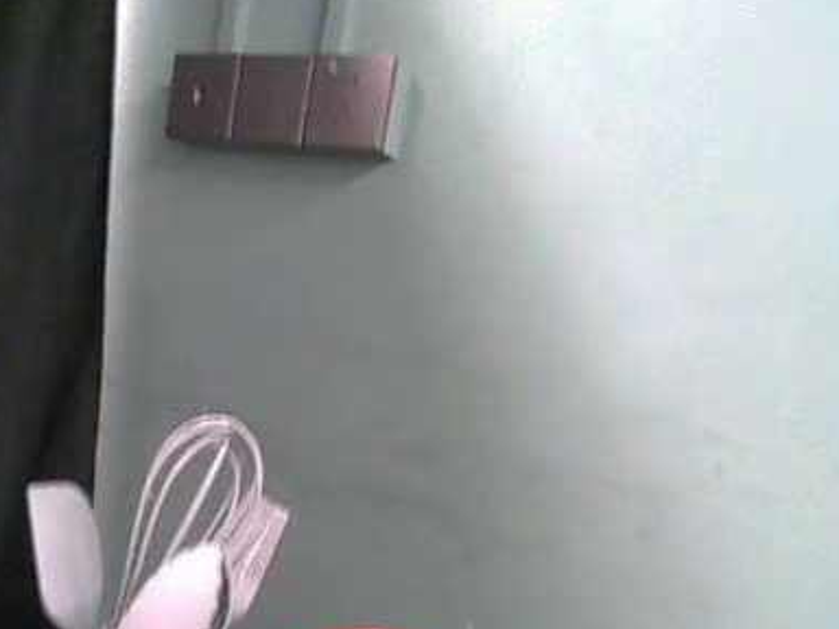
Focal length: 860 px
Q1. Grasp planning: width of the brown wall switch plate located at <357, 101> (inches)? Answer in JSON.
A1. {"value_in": 3.7}

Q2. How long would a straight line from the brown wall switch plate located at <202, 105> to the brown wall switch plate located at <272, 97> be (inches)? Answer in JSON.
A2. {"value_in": 3.4}

